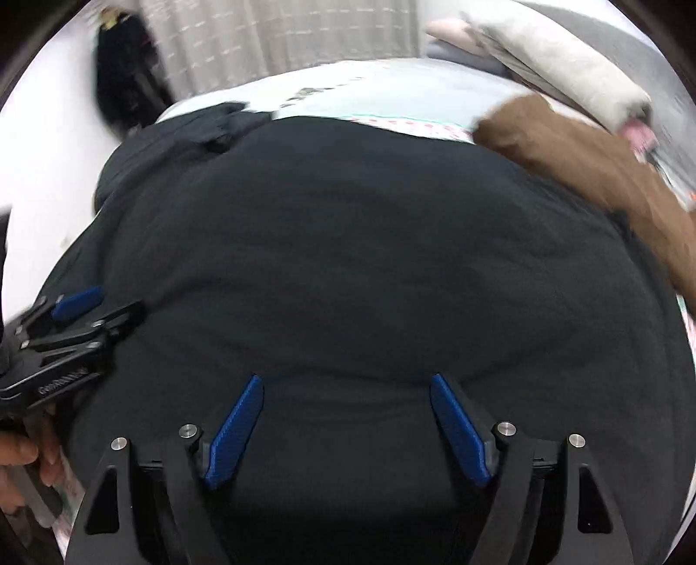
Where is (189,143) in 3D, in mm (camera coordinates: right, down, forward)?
(-231, -230, 283)

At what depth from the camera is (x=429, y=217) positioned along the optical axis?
5.87 inches

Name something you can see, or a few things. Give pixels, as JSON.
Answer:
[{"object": "curtain", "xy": [278, 39]}]

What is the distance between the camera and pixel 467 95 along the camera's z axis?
465 millimetres

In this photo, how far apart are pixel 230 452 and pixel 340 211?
0.138 meters

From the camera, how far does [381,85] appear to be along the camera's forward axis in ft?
1.662

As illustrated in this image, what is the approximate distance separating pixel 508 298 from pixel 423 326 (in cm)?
5.3

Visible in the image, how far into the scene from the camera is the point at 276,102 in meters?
0.484

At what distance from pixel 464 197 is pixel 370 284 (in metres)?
0.090

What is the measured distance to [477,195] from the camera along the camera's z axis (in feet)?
0.507

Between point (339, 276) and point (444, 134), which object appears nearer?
point (339, 276)

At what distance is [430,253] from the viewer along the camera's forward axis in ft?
0.465

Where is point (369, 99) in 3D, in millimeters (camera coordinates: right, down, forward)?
(40, -421, 433)

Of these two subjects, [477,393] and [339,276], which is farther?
[339,276]

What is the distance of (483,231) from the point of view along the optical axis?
0.146m

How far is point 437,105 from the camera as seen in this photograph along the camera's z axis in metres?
0.402

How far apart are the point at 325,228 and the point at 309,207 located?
21mm
